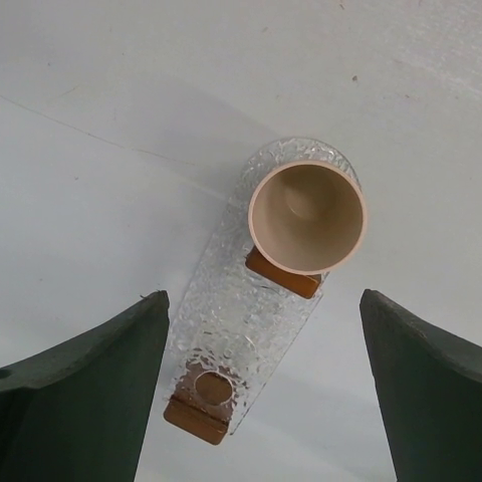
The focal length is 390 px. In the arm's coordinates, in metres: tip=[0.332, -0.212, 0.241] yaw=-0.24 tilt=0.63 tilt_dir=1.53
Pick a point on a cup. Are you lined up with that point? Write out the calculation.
Cup: pixel (307, 218)
Spot straight below the gripper: (301, 200)
Offset right in the picture ≈ 0.006 m
Offset up in the picture ≈ -0.017 m
Picture right, in the arm's axes = (cos(yaw), sin(yaw)) = (cos(-0.24), sin(-0.24)) = (0.971, -0.238)
Picture up, in the arm's axes = (-sin(yaw), cos(yaw)) = (0.238, 0.971)
Move = offset right × picture right + offset up × picture up = 0.006 × (0.971, -0.238) + (-0.017) × (0.238, 0.971) = (0.002, -0.018) m
New position = tip + move = (0.332, -0.212) + (0.002, -0.018) = (0.334, -0.230) m
Length of the move = √(0.002² + (-0.018)²) = 0.018 m
Lined up (within 0.02 m)? 0.018 < 0.02, so yes
